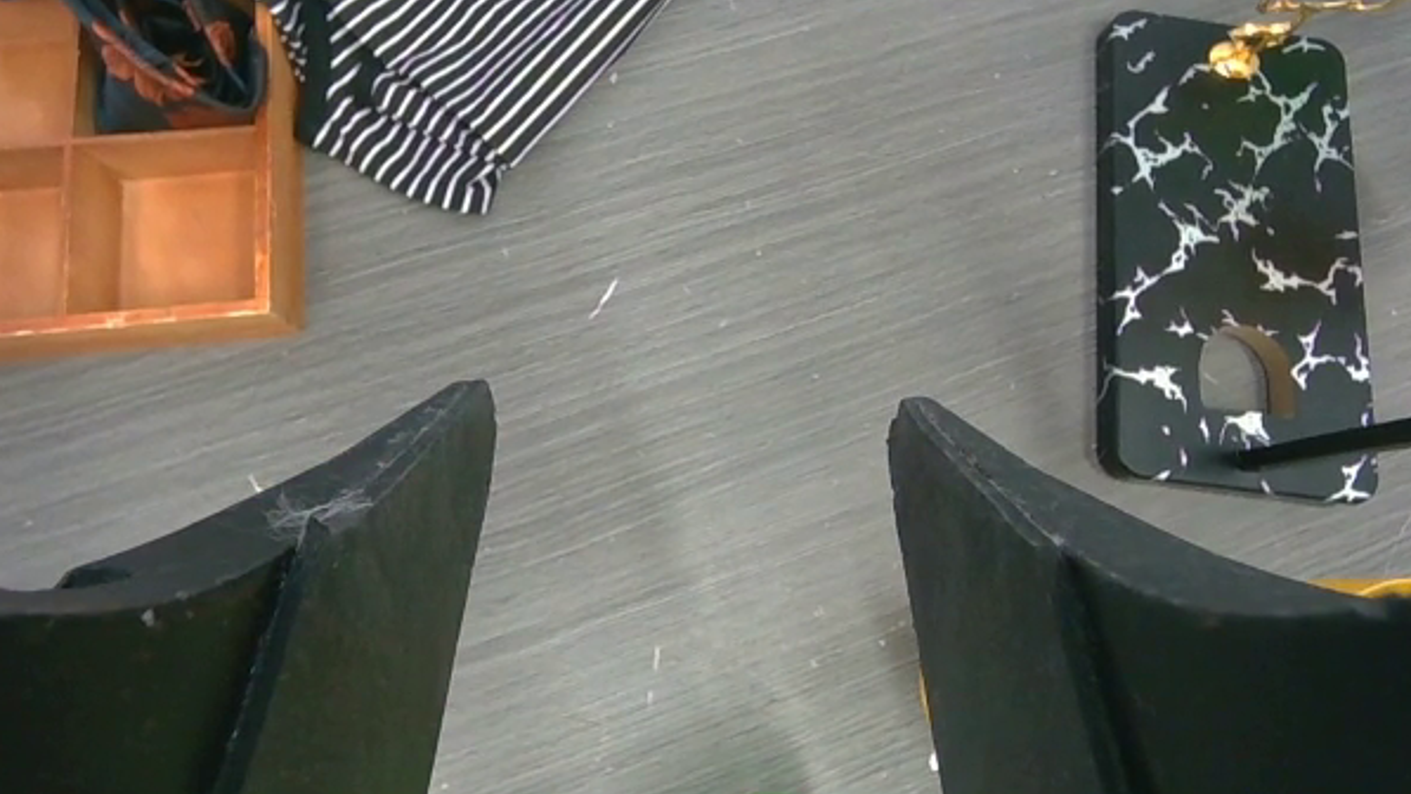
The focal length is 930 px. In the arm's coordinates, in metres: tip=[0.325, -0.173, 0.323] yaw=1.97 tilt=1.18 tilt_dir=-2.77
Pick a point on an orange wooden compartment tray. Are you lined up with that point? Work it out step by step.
Orange wooden compartment tray: at (90, 242)
Where the gripper would land if it went straight down: (644, 520)
Gap right in the image ≈ -0.263 m
Gap up in the image ≈ 0.118 m
Image right, in the arm's axes = (cos(yaw), sin(yaw)) = (cos(1.97), sin(1.97)) = (-0.389, 0.921)
Image up, in the arm's axes = (-sin(yaw), cos(yaw)) = (-0.921, -0.389)
Move = gap right × image right + gap up × image up = -0.263 × (-0.389, 0.921) + 0.118 × (-0.921, -0.389) = (-0.006, -0.288) m
Goal = tip + move = (0.325, -0.173) + (-0.006, -0.288) = (0.319, -0.461) m
Distance to move = √((-0.006)² + (-0.288)²) = 0.288 m
Lined up (within 0.02 m)? 0.288 ≥ 0.02, so no
